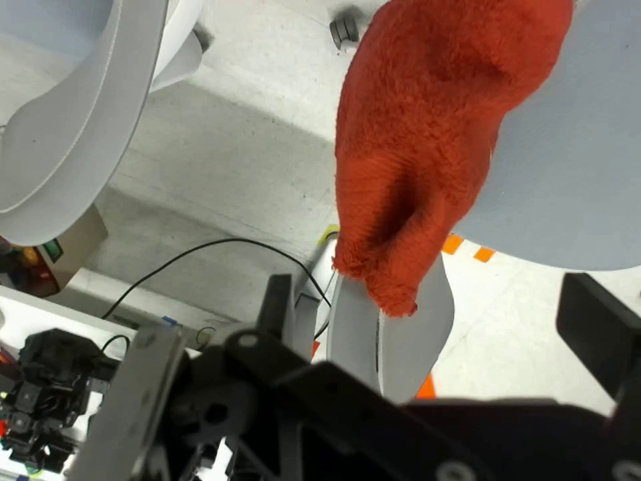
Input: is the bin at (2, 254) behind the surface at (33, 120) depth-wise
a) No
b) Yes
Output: b
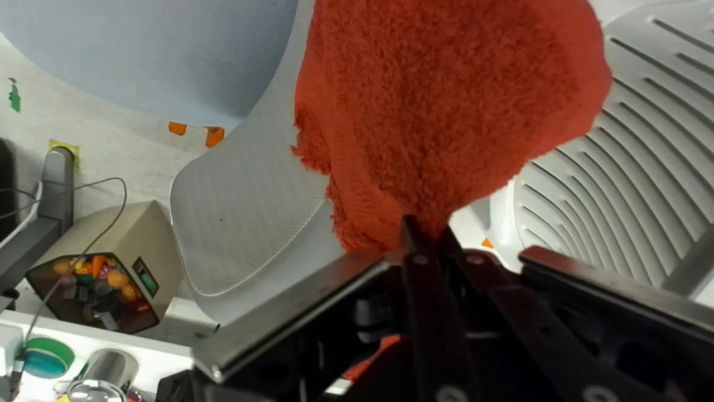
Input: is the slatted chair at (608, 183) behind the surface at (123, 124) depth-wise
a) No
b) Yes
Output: a
